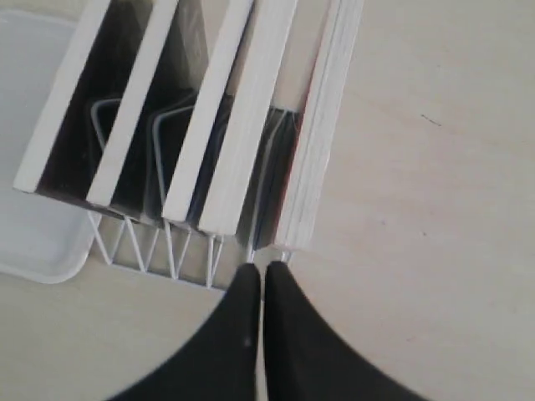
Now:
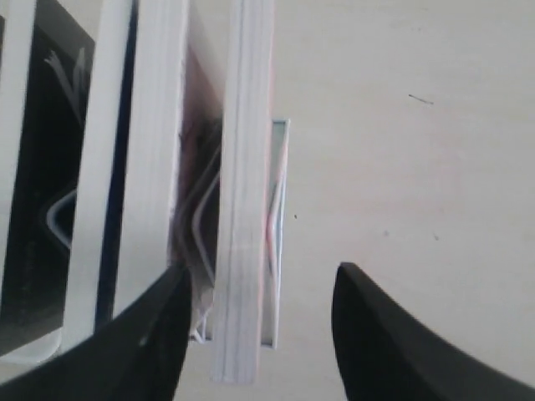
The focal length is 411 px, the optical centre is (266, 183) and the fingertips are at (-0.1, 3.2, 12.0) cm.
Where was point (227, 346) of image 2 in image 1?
[290, 226]
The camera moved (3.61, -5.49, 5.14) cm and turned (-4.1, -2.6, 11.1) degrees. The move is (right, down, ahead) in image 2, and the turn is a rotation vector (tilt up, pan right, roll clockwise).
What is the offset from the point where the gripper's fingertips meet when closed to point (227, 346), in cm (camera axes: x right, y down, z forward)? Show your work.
Same point in image 1: (290, 226)
Lens distortion: small
Without the rotation = (290, 226) rotated by (4.1, 2.6, -11.1) degrees = (314, 190)
Parallax in y = 190 - 346 = -156 px
Pixels from centre = 190 - 183 = 7 px
Depth = (focal length * move down - pixels from centre * move ahead) / parallax = (411 * (-5.49) - 7 * 5.14) / (-156) = (-2256.39 - 35.98) / (-156) = -2292.37 / (-156) = 14.7 cm
Right of the camera = (x - centre x) * depth / focal length = (227 - 266) * 14.7 / 411 = -1.4 cm
Down from the camera = (y - centre y) * depth / focal length = (346 - 183) * 14.7 / 411 = 5.8 cm
Offset = (right, down, depth) - fingertips = (-1.4, 5.8, 14.7) - (-0.1, 3.2, 12.0) = (-1.3, 2.6, 2.7) cm
Between the fingers? no
